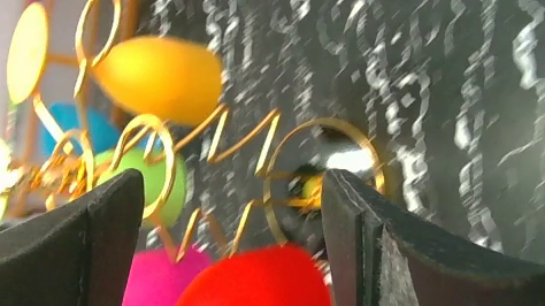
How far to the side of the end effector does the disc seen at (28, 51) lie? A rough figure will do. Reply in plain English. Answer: The lateral shift required before the jaws line up with the disc seen at (28, 51) is 17 centimetres to the left.
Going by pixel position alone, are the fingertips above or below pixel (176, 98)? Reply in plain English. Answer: The fingertips appear below pixel (176, 98) in the picture.
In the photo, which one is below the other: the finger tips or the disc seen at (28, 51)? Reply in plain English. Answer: The finger tips appear below the disc seen at (28, 51) in the photo.
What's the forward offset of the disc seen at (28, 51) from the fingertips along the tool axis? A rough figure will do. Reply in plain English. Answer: The axial distance from the jaws to the disc seen at (28, 51) is 18 centimetres.
